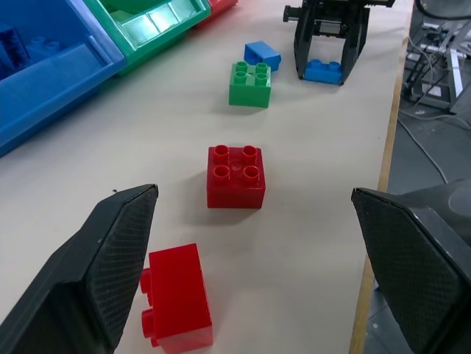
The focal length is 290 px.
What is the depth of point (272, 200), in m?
0.163
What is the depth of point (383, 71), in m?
0.260
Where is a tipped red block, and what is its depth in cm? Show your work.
Location: (177, 305)
Edge pixels: (150, 305), (206, 294)
Apparent span = sqrt((206 - 150)^2 + (305 - 294)^2) = 57 px
Actual span ≈ 2.0 cm
Depth = focal length * actual span / apparent span = 290 * 2.0 / 57 = 10.2 cm
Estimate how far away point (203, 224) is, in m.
0.154
